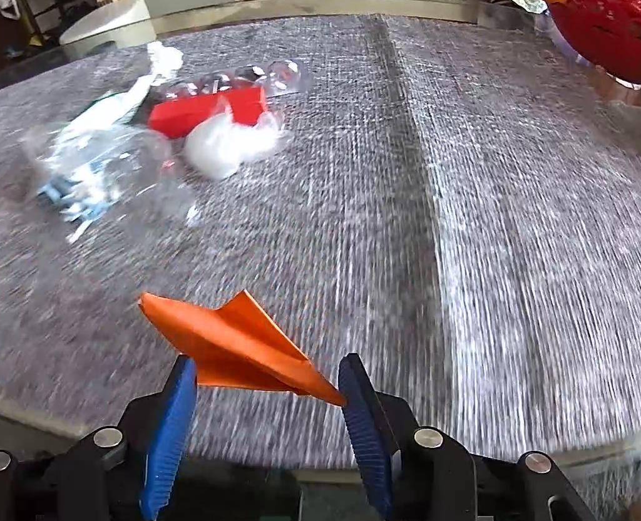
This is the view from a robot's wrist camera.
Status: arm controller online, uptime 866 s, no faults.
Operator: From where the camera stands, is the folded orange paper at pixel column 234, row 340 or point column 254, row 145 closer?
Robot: folded orange paper at pixel column 234, row 340
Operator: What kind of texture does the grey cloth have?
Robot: Streaky, woven-looking lines
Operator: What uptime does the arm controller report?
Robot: 866 s
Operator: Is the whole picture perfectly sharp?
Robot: No, parts of it look blurred, as if from motion.
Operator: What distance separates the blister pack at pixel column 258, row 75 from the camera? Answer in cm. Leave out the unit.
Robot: 24.8
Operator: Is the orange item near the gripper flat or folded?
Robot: It is folded, with raised creases.
